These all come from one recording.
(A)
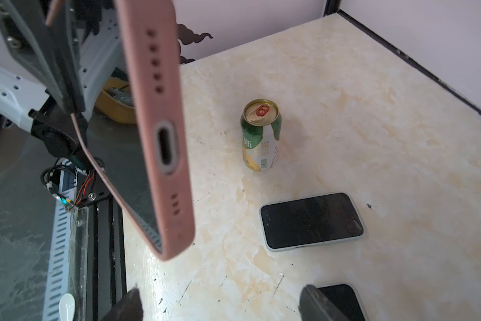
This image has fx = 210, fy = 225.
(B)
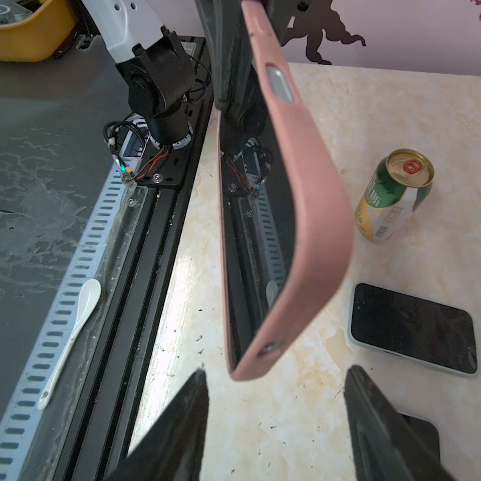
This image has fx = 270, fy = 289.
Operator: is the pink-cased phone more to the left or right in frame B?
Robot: right
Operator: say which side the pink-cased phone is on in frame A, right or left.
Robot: left
